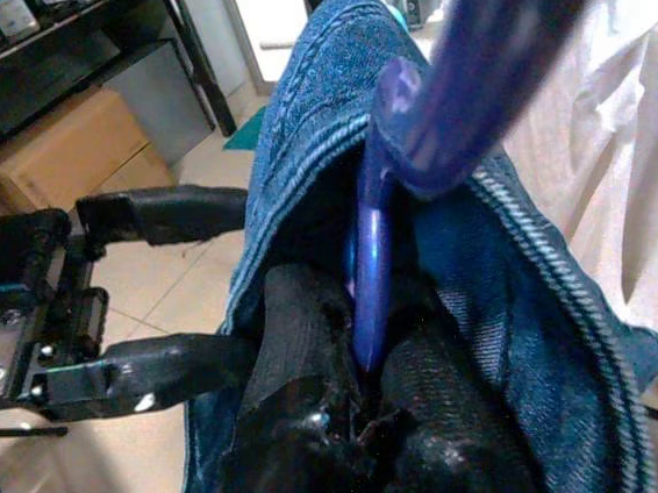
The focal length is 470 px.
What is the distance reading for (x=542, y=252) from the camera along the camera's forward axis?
0.207 feet

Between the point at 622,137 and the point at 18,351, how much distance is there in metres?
0.540

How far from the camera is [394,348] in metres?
0.068

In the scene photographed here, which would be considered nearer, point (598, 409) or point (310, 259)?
point (598, 409)

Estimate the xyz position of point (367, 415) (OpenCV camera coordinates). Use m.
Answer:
(0.005, 0.022, 0.063)

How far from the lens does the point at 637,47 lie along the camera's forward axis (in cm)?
40.7

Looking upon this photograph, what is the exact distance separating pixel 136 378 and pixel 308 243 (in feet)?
0.281

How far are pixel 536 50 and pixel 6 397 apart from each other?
169 mm

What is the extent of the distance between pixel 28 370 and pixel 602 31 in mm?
464

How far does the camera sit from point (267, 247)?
0.300 ft

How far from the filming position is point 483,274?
0.086 meters

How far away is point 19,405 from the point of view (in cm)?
14.8

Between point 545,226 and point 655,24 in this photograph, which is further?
point 655,24

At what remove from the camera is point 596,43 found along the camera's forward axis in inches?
15.92

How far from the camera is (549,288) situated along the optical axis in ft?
0.210

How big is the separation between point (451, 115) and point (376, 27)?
69mm

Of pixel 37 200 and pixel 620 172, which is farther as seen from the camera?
pixel 37 200

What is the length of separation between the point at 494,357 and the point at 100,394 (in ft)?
0.407

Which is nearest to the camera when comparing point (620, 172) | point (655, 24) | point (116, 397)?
point (116, 397)

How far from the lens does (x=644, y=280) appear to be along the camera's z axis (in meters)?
0.575

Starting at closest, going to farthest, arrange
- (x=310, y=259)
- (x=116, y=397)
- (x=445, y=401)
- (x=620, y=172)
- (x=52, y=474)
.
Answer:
(x=445, y=401)
(x=310, y=259)
(x=116, y=397)
(x=620, y=172)
(x=52, y=474)

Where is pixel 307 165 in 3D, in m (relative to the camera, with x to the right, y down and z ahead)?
(-0.004, -0.013, 0.077)

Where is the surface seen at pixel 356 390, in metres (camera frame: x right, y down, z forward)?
(0.003, 0.019, 0.063)
